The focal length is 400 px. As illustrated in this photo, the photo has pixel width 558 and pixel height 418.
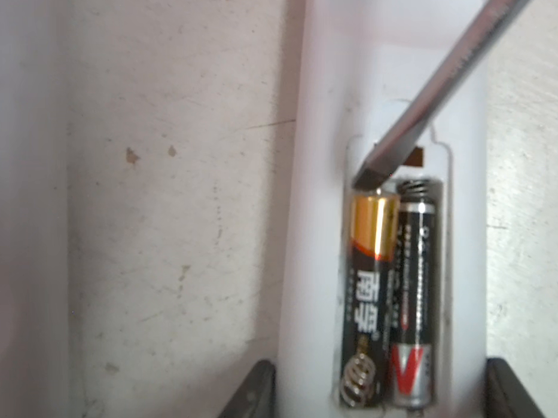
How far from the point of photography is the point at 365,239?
0.290ft

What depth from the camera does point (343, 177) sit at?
90 millimetres

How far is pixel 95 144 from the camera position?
0.111 meters

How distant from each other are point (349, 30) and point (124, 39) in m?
0.059

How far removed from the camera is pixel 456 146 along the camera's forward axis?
0.088m

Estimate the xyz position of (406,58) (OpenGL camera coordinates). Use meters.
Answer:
(0.030, 0.034, -0.089)

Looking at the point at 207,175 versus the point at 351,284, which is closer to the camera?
the point at 351,284

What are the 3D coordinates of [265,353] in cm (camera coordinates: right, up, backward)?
(-0.2, -3.3, -10.8)

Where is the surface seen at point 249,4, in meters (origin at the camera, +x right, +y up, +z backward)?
(-0.008, 0.053, -0.112)

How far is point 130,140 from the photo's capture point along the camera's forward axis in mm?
110

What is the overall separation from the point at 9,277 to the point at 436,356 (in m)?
0.087

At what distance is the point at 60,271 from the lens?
103 mm

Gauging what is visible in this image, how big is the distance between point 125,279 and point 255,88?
0.054 metres

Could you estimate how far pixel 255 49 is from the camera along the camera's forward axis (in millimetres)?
111

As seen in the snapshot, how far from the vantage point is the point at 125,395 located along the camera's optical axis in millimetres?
109

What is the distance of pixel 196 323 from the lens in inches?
4.27

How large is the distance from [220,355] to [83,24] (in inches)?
3.35

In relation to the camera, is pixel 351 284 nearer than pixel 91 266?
Yes

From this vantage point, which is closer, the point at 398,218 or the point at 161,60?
the point at 398,218

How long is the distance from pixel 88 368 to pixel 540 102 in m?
0.135

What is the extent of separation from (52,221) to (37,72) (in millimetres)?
31
